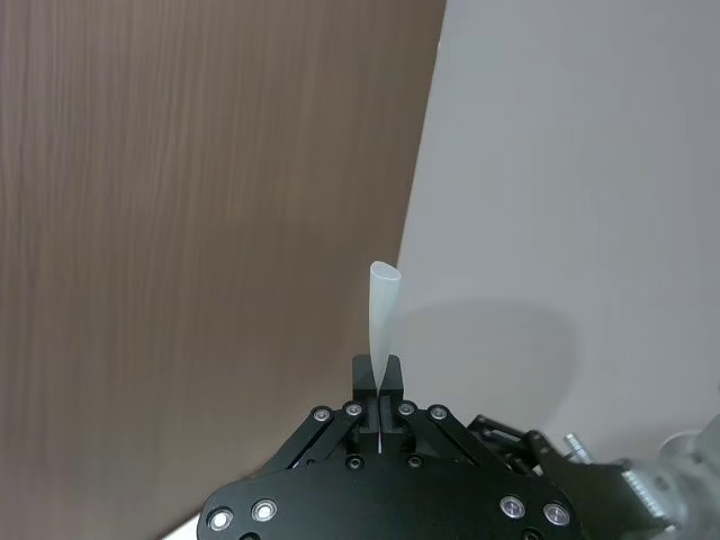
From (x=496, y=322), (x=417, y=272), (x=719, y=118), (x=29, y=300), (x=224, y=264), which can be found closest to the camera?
(x=29, y=300)

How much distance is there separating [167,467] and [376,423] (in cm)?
37.9

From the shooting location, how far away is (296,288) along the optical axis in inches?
21.62

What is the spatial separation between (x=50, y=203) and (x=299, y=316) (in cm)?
32.4

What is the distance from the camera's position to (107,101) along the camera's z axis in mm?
304

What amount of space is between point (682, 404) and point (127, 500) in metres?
0.664

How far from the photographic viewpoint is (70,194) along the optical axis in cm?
30.0

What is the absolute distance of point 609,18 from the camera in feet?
1.783

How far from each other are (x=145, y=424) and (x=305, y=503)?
34.3 cm

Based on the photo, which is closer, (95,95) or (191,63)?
(95,95)

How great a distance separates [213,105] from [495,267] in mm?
479

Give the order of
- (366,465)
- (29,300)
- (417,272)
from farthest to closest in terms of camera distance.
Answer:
(417,272), (29,300), (366,465)

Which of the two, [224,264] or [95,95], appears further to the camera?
[224,264]

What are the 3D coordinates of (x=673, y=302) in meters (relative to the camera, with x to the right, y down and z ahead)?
(0.399, 0.037, 0.556)

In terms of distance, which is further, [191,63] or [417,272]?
[417,272]

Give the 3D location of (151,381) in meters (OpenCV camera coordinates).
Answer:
(-0.188, 0.099, 0.399)

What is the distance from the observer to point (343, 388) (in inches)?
28.93

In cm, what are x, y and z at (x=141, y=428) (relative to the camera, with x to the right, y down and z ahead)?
(-20.0, 14.3, 40.3)

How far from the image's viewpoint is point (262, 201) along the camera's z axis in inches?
18.06

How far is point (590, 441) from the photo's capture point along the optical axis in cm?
64.9

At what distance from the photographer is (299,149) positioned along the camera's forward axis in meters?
0.484

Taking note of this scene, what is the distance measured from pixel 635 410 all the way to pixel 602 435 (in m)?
0.063

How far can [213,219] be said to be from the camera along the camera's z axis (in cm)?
41.0
